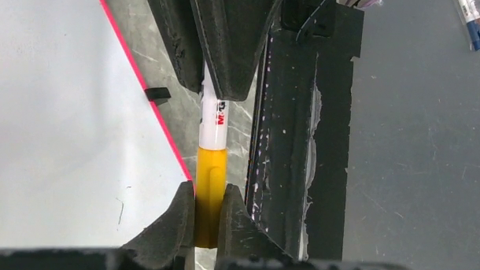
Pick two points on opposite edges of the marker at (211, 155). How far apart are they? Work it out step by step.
Real size ≈ 1.0 cm
Endpoints: (197, 155), (225, 156)
Apparent size = √((225 - 197)² + (156 - 155)²) = 28 px
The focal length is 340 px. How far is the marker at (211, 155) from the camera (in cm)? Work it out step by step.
Depth = focal length × real size / apparent size = 340 × 1.0 / 28 = 12.1 cm
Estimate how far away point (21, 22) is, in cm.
29.0
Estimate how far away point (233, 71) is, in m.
0.10
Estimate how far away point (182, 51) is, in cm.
10.7
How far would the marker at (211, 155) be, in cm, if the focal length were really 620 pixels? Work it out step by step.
Depth = focal length × real size / apparent size = 620 × 1.0 / 28 = 22.1 cm
